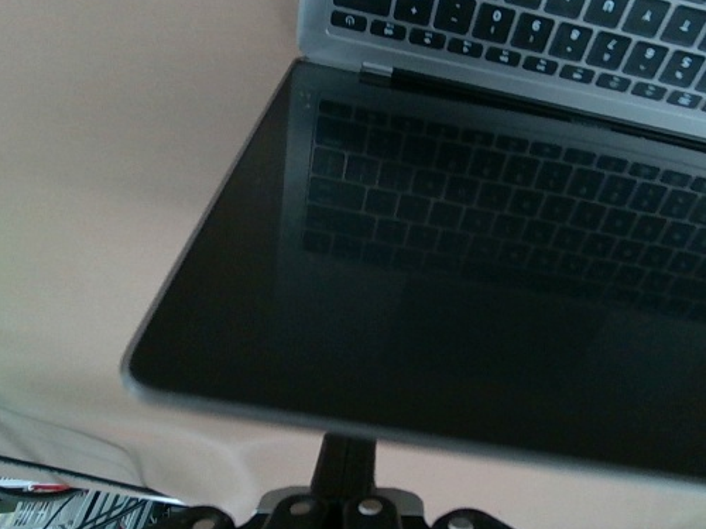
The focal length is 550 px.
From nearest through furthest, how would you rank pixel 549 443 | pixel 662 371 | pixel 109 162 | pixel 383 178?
1. pixel 549 443
2. pixel 662 371
3. pixel 383 178
4. pixel 109 162

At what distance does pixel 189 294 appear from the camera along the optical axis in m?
0.14

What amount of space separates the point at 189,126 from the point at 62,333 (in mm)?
230

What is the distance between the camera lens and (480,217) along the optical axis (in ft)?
0.62

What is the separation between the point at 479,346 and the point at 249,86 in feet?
0.68

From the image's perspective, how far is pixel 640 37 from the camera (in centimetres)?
24.8

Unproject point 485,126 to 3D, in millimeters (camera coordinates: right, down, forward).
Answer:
(61, -64, 250)

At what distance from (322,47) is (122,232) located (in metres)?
0.19

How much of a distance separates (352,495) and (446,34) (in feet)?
0.70

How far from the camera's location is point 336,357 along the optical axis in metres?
0.13

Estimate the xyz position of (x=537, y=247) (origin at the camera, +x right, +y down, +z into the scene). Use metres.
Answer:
(0.062, -0.006, 0.180)

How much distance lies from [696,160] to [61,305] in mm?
427

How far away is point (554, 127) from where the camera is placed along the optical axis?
0.26 m

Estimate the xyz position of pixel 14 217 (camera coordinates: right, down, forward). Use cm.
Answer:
(-22.0, -3.0, 36.5)

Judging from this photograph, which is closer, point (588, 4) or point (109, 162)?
point (588, 4)

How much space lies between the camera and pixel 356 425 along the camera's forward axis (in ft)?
0.38

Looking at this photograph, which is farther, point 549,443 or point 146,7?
point 146,7

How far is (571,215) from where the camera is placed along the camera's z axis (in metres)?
0.20

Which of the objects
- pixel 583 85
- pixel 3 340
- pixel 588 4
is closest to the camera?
pixel 588 4

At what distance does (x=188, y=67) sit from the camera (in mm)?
286

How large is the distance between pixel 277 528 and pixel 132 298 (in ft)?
1.08

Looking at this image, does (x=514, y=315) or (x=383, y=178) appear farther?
(x=383, y=178)

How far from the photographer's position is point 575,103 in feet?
0.89
